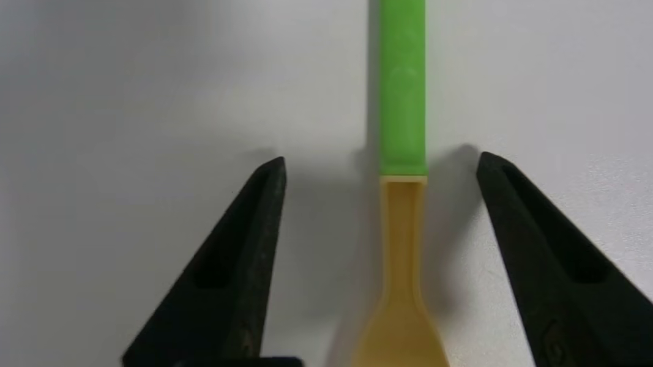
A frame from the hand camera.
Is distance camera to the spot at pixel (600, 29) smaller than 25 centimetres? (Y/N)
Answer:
Y
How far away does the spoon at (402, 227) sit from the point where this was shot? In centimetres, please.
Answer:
Approx. 11.7 centimetres
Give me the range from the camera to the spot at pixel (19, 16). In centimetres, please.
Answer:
Approx. 13.8 centimetres
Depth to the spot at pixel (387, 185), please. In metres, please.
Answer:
Approx. 0.117 metres
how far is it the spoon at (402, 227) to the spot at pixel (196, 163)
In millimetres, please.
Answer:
Approx. 71 millimetres
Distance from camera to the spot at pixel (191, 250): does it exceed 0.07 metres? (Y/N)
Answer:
Y
